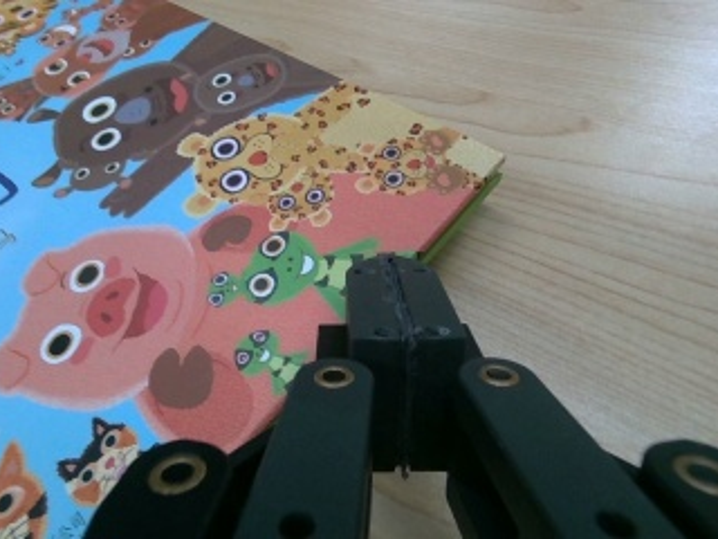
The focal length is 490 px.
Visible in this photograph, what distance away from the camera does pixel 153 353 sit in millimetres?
109

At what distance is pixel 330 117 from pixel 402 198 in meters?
0.039

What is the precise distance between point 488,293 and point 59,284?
111 mm

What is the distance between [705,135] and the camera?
145 mm

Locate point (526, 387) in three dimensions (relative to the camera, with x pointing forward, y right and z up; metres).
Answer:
(0.069, 0.024, -0.017)

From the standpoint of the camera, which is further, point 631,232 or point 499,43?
point 499,43

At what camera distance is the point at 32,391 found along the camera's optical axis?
108mm

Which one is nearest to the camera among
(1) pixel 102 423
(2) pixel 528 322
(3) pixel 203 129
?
(1) pixel 102 423

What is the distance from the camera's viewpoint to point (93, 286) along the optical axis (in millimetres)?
121

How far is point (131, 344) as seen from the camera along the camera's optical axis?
111 mm

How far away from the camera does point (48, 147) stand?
152mm

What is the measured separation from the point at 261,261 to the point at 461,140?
5.6 centimetres

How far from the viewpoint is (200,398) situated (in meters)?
0.102

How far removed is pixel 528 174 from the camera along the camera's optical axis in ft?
0.481

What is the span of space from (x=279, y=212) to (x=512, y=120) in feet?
0.278

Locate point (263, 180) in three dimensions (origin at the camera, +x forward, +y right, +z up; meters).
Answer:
(0.132, -0.026, 0.024)

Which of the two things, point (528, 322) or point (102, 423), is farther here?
point (528, 322)

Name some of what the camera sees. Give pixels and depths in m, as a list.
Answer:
- cover (99, 225): 0.131 m
